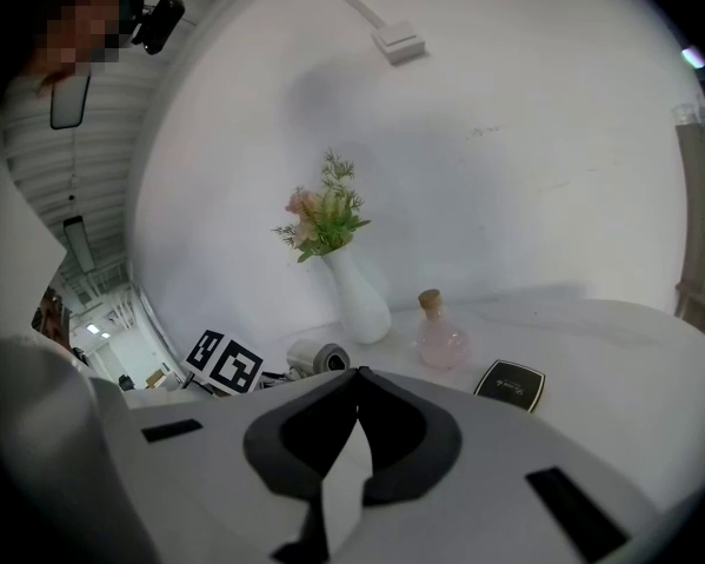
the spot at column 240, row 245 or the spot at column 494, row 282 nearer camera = spot at column 494, row 282
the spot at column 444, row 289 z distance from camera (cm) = 38
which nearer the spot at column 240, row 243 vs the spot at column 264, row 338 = spot at column 240, row 243
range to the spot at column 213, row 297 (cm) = 74
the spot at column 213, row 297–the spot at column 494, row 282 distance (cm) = 107
